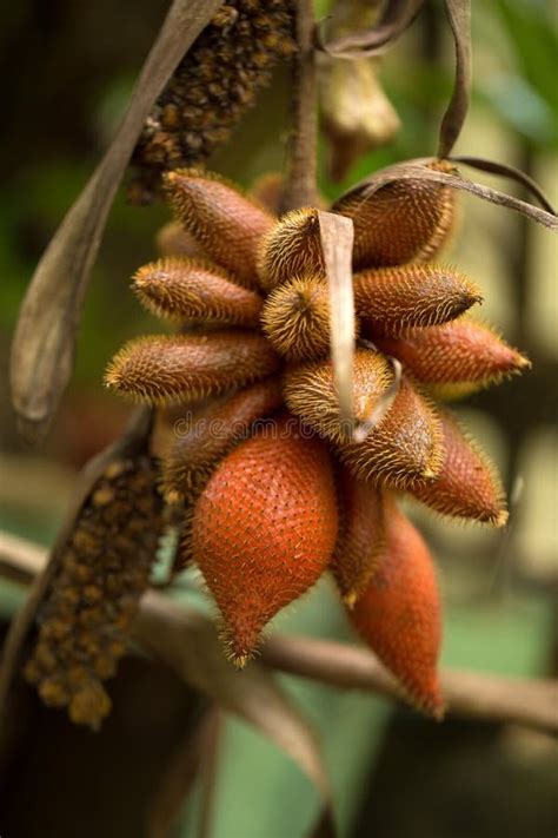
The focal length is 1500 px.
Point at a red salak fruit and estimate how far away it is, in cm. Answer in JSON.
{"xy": [265, 528], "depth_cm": 46.8}
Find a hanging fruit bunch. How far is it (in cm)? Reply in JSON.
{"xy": [294, 424], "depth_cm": 49.9}
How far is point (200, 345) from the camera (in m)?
0.504
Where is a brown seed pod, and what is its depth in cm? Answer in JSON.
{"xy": [98, 592], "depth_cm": 55.2}
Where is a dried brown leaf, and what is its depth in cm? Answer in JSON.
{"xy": [228, 684], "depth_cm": 61.0}
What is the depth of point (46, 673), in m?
0.570
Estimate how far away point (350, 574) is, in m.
0.506
